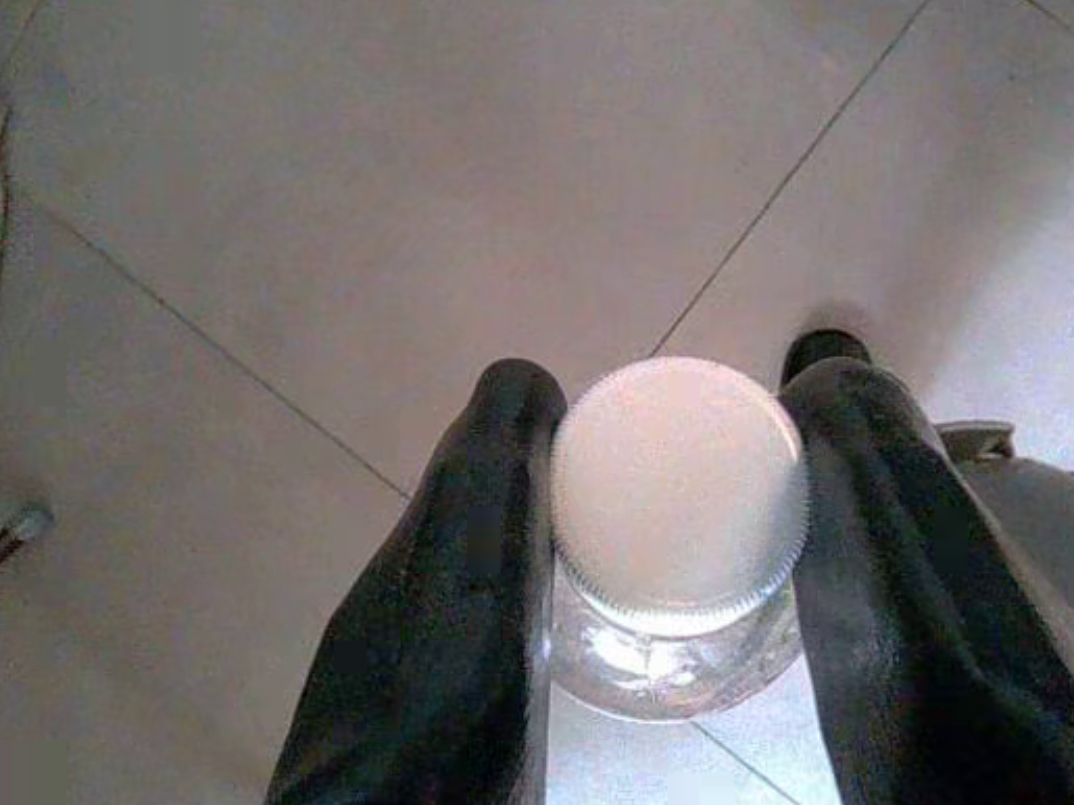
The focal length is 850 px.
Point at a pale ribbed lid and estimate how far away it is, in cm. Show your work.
Pixel: (680, 493)
Opposite edges: (679, 357), (679, 635)
Span in pixels = 635 - 357 = 278 px
Actual span ≈ 2.8 cm
Depth = focal length × actual span / span in pixels = 850 × 2.8 / 278 = 8.6 cm
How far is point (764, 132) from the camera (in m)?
0.622
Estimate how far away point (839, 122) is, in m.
0.614
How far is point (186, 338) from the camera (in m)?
0.727
